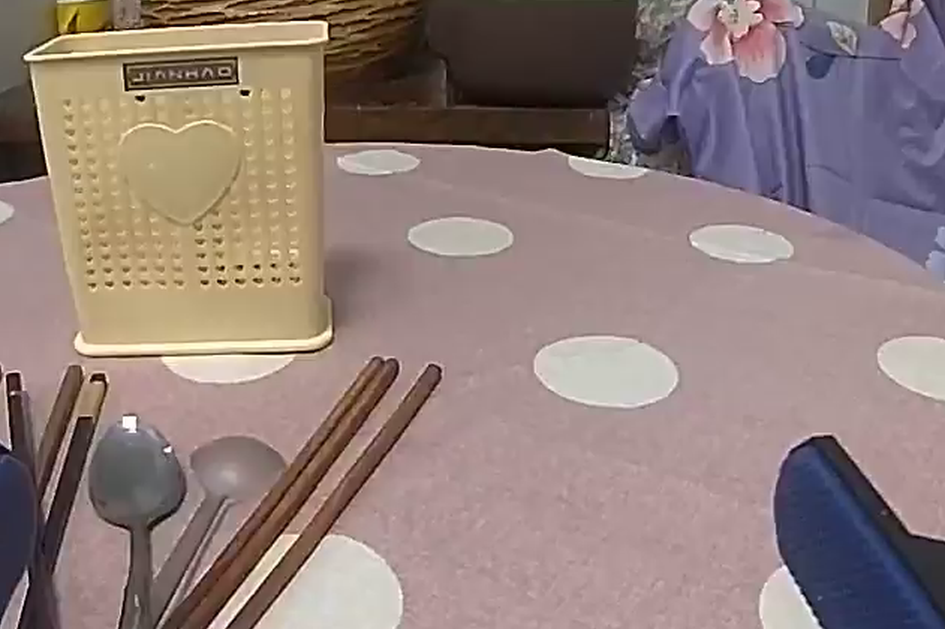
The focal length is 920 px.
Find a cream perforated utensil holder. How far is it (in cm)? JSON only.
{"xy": [183, 140], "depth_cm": 42.3}
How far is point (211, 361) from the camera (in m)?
0.45
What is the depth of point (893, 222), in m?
0.93
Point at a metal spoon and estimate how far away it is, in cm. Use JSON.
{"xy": [134, 471], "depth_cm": 33.0}
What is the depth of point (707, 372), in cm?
42.0
